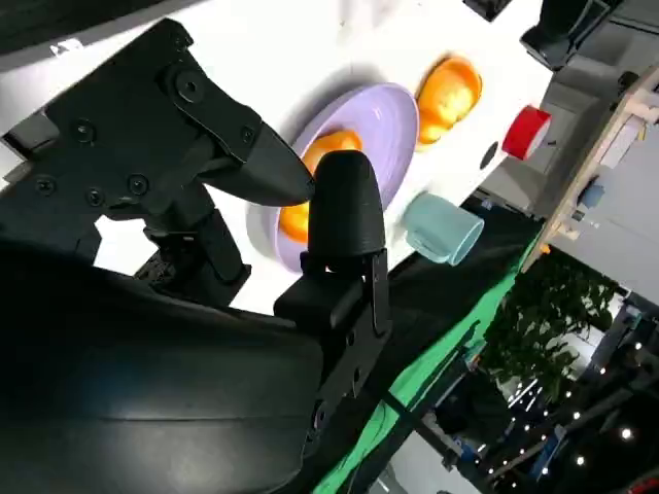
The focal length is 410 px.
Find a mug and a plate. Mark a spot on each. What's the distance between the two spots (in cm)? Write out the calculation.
Mug: at (442, 230), depth ≈ 55.4 cm
Plate: at (386, 117), depth ≈ 38.4 cm
Gap across the image ≈ 14.0 cm
Depth gap = 55.4 - 38.4 = 17.0 cm
Straight-line distance = sqrt(gap across the image^2 + depth gap^2) = sqrt(14.0^2 + 17.0^2) = 22.0 cm
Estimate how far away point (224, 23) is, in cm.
21.6
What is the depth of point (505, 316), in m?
4.097
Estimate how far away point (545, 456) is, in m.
5.158
